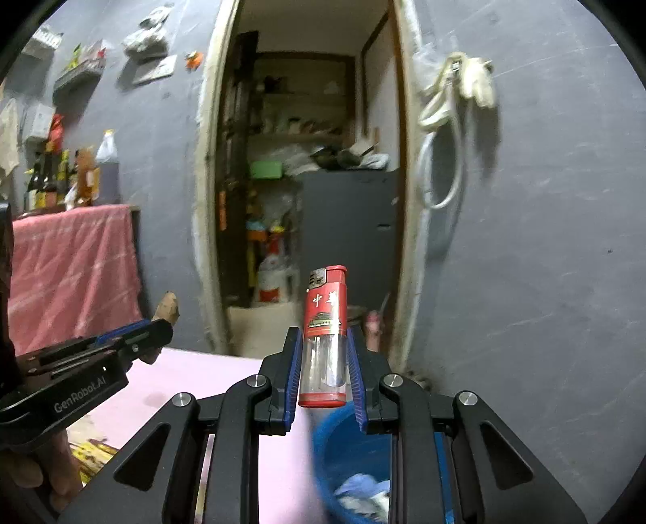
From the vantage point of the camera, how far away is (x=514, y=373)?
457 millimetres

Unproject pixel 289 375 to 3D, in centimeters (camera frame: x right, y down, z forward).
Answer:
(-1.1, 3.9, 8.4)

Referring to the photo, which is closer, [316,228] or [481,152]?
[481,152]

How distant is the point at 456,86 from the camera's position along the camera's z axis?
510 mm

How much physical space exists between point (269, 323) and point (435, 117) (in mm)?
1338

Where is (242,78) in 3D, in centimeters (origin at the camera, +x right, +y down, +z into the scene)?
(-52.1, -127.5, 123.9)

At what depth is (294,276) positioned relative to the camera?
154.9 centimetres

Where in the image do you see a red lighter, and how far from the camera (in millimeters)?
(325, 334), 117 millimeters

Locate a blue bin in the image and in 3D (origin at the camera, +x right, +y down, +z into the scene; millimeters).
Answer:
(351, 455), at (59, 361, 375)

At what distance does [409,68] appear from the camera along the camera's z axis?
2.124ft

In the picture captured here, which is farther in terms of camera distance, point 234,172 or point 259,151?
point 259,151

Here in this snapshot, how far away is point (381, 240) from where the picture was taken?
1.205 metres

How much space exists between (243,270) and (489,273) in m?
1.394

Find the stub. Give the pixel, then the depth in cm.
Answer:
(167, 308), 15.9 cm

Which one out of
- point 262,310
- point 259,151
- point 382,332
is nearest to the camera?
point 382,332

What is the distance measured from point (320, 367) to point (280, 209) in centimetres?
186.4

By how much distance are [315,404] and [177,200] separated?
772 mm

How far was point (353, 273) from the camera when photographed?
4.006 ft

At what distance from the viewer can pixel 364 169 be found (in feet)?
3.619

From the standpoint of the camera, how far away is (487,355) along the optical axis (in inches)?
22.85
